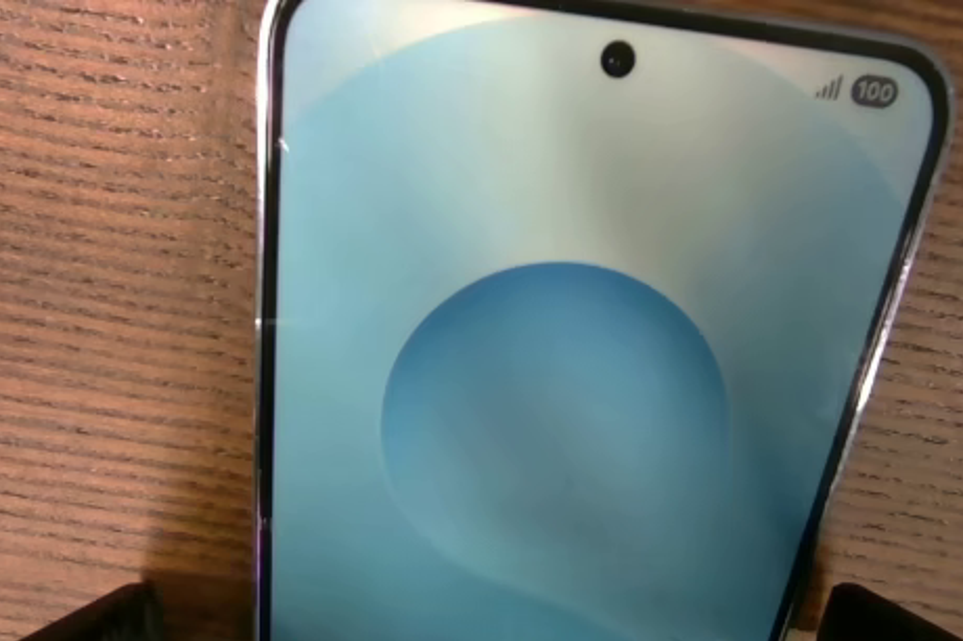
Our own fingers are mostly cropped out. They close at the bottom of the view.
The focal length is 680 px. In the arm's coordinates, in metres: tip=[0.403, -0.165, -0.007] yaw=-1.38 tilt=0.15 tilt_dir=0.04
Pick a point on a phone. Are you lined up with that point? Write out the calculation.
Phone: pixel (597, 189)
Spot straight below the gripper: (492, 619)
Error right in the image ~ 0.011 m
Error up in the image ~ 0.059 m
Image right, in the arm's axes = (cos(yaw), sin(yaw)) = (cos(-1.38), sin(-1.38)) = (0.190, -0.982)
Image up, in the arm's axes = (-sin(yaw), cos(yaw)) = (0.982, 0.190)
Move = error right * image right + error up * image up = 0.011 * (0.190, -0.982) + 0.059 * (0.982, 0.190) = (0.060, 0.000) m
New position = tip + move = (0.403, -0.165) + (0.060, 0.000) = (0.463, -0.165) m
Length of the move = sqrt(0.060**2 + 0.000**2) = 0.060 m
Lined up (within 0.02 m)? 0.060 >= 0.02, so no
